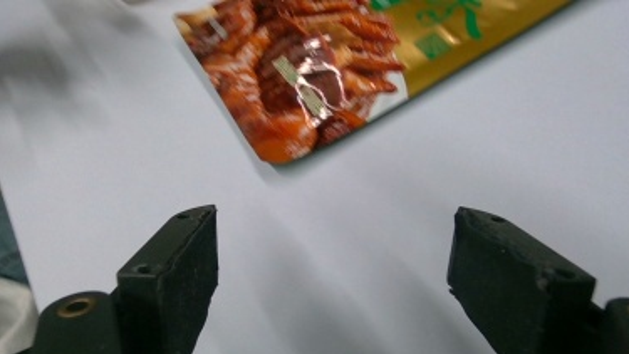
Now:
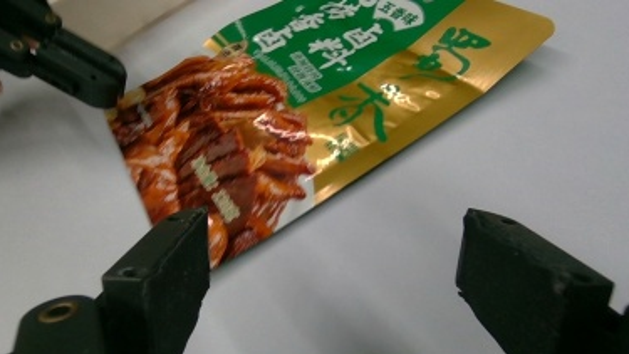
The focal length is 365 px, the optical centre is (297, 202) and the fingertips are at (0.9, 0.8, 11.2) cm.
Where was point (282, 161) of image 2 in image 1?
[369, 60]
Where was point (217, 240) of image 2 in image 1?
[305, 133]
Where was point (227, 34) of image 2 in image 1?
out of view
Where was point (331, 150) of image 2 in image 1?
[421, 48]
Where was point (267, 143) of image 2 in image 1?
[352, 43]
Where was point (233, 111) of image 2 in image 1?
[314, 16]
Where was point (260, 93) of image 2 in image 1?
[342, 0]
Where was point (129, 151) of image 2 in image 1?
[205, 60]
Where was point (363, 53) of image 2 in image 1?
out of view
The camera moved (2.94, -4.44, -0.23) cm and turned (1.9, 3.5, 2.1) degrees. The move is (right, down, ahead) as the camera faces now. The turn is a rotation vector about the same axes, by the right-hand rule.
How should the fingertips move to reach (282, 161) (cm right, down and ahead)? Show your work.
Match in image 1: (369, 60)
Lens distortion: small
Corrected for the turn = (369, 60) rotated by (-1.9, -3.5, -2.1) degrees = (340, 73)
Parallax in y = 73 − 161 = -88 px
Pixels from centre = 73 − 202 = -129 px
Depth = (focal length × move down − pixels from centre × move ahead) / parallax = (365 × (-4.44) − (-129) × (-0.23)) / (-88) = (-1620.6 − 29.67) / (-88) = -1650.27 / (-88) = 18.8 cm
Right of the camera = (x − centre x) × depth / focal length = (282 − 297) × 18.8 / 365 = -0.8 cm
Down from the camera = (y − centre y) × depth / focal length = (161 − 202) × 18.8 / 365 = -2.1 cm
Offset = (right, down, depth) − fingertips = (-0.8, -2.1, 18.8) − (0.9, 0.8, 11.2) = (-1.7, -2.9, 7.6) cm
If I closed now, would that point be between the fingertips? no
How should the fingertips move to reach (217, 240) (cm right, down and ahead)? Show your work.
Match in image 1: (305, 133)
Lens distortion: small
Corrected for the turn = (305, 133) rotated by (-1.9, -3.5, -2.1) degrees = (280, 146)
Parallax in y = 146 − 240 = -94 px
Pixels from centre = 146 − 202 = -56 px
Depth = (focal length × move down − pixels from centre × move ahead) / parallax = (365 × (-4.44) − (-56) × (-0.23)) / (-94) = (-1620.6 − 12.88) / (-94) = -1633.48 / (-94) = 17.4 cm
Right of the camera = (x − centre x) × depth / focal length = (217 − 297) × 17.4 / 365 = -3.8 cm
Down from the camera = (y − centre y) × depth / focal length = (240 − 202) × 17.4 / 365 = 1.8 cm
Offset = (right, down, depth) − fingertips = (-3.8, 1.8, 17.4) − (0.9, 0.8, 11.2) = (-4.7, 1.0, 6.2) cm
If I closed now, would that point be between the fingertips? no
